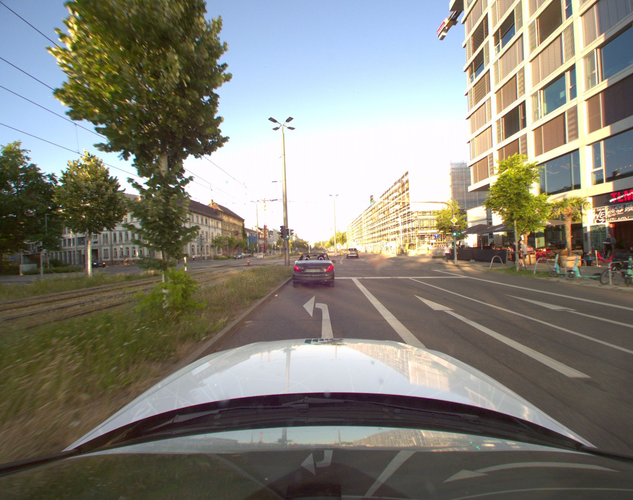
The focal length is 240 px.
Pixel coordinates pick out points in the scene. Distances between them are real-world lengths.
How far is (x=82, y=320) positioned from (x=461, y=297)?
9.04m

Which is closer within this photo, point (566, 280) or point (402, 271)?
point (566, 280)

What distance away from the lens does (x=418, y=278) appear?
38.7ft

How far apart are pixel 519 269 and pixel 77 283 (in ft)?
76.9

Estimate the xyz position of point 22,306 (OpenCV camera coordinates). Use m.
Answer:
(-8.91, 1.71, 7.07)

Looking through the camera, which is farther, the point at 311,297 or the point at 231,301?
the point at 311,297

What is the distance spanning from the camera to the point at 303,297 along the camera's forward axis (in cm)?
747

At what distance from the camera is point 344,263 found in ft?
80.1

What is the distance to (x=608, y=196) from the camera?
1617 centimetres

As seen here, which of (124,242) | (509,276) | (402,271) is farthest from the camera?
(124,242)

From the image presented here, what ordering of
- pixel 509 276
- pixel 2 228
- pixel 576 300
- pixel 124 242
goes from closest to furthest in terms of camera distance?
1. pixel 576 300
2. pixel 509 276
3. pixel 2 228
4. pixel 124 242

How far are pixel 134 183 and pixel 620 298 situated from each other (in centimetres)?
1243

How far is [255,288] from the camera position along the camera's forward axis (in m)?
8.00

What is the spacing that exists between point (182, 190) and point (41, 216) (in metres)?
55.2

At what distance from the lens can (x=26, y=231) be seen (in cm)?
3587

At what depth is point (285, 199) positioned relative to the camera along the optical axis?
2024cm

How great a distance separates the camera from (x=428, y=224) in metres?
59.6

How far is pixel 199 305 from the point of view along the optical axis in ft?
15.5

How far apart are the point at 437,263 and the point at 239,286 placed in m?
19.6

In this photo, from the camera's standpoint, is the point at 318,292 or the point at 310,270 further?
the point at 310,270

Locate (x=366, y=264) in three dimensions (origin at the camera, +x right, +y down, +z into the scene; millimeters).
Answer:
(4272, 1466, 21963)

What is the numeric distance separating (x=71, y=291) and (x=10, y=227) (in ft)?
138

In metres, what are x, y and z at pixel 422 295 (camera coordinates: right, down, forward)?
(3.24, 1.46, 7.53)
